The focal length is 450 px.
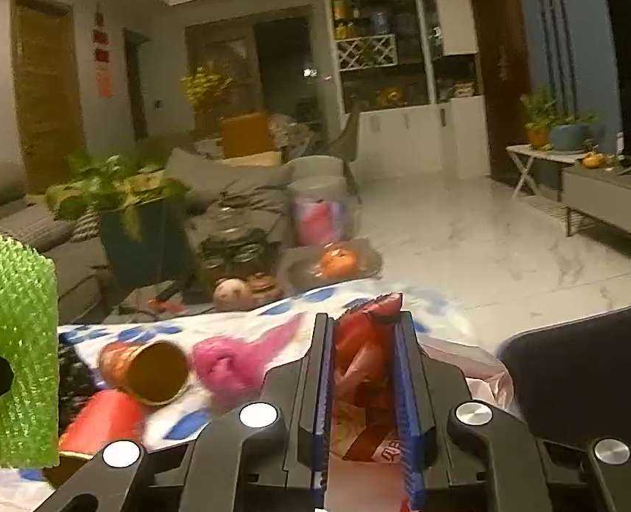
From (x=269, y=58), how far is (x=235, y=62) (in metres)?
0.41

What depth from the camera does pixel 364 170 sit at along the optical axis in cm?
497.7

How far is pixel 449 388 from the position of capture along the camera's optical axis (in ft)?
0.29

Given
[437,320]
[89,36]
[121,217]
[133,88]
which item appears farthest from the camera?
[133,88]

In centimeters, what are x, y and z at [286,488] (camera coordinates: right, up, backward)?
(-0.6, -3.9, -6.8)

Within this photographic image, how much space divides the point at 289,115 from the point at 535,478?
530.2cm

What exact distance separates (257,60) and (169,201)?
4.68m

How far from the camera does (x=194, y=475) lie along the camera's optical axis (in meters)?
0.07

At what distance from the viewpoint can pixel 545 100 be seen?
2.60 meters

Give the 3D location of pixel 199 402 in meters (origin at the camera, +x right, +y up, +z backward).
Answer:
(-0.108, -0.135, -0.391)

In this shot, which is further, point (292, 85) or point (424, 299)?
point (292, 85)

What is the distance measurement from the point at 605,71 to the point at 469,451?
9.063 feet

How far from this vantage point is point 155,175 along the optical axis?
76.6 cm

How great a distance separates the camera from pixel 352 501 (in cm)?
11.9

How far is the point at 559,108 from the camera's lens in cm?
267.7

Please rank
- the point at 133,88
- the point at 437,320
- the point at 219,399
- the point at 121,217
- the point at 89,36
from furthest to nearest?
the point at 133,88 → the point at 89,36 → the point at 121,217 → the point at 437,320 → the point at 219,399

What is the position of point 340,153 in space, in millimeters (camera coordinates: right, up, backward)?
(202, 860, -3713)

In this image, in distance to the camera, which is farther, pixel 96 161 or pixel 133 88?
pixel 133 88

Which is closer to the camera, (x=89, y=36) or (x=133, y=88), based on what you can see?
(x=89, y=36)

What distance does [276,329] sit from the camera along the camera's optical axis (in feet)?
1.13

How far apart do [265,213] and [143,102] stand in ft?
12.81

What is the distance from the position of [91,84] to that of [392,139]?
321.6 centimetres

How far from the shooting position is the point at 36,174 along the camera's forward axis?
108.78 inches
